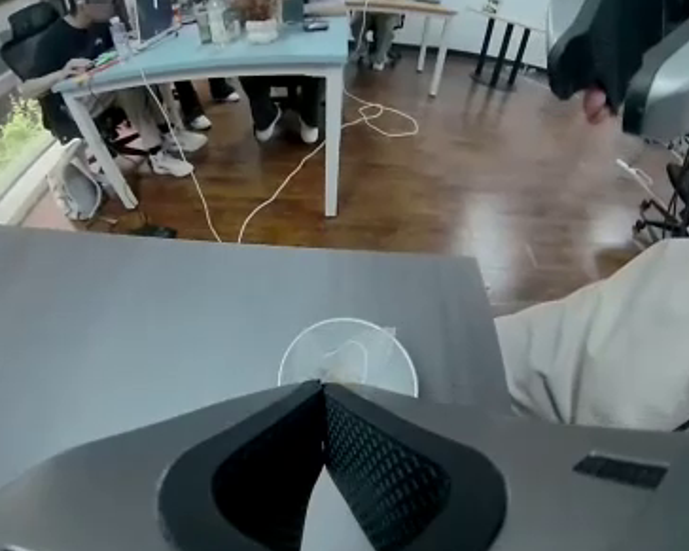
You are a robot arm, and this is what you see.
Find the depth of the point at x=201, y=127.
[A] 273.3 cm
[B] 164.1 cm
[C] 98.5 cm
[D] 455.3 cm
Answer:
[B] 164.1 cm
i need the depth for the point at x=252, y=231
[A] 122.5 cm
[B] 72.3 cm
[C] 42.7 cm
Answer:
[A] 122.5 cm
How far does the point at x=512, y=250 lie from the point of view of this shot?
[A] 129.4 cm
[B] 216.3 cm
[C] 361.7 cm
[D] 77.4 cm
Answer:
[A] 129.4 cm
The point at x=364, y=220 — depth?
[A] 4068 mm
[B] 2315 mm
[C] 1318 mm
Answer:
[C] 1318 mm
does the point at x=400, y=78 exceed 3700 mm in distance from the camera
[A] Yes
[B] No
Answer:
[B] No
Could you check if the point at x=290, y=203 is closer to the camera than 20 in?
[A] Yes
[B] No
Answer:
[B] No
